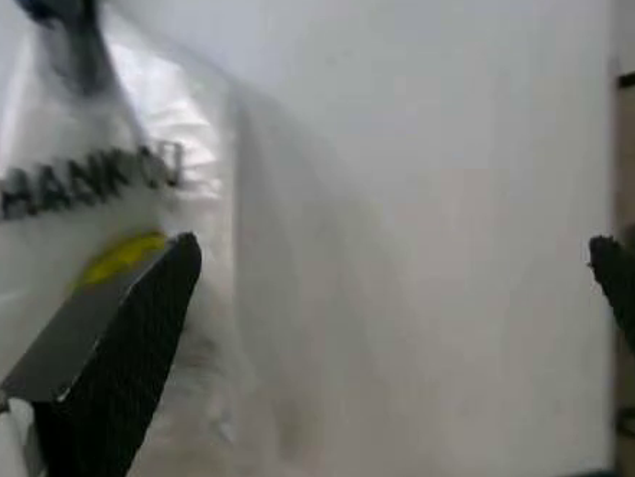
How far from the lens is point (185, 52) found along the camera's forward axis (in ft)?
1.489

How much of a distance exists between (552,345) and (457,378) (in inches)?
4.49

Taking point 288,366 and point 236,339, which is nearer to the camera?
point 236,339

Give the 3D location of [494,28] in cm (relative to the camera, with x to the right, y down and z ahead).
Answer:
(17.3, -15.4, 44.6)

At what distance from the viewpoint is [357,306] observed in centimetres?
51.3

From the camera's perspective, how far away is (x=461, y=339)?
1.714 ft

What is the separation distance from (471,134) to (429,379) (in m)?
0.215

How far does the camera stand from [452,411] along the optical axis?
1.784ft

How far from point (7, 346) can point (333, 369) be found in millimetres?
318

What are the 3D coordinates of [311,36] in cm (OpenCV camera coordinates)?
(-0.5, -14.5, 45.0)

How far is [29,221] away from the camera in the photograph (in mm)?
426

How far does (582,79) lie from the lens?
45.6 cm

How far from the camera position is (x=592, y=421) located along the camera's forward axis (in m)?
0.548

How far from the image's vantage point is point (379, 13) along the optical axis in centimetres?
44.4

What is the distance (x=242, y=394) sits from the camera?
438 mm

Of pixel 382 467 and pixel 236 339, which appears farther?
pixel 382 467

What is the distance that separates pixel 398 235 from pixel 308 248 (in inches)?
3.77

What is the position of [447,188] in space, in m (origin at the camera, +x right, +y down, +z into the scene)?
(0.136, -0.039, 0.482)

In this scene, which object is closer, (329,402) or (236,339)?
(236,339)

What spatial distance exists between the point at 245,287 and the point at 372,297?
138mm

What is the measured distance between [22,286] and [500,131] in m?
0.470
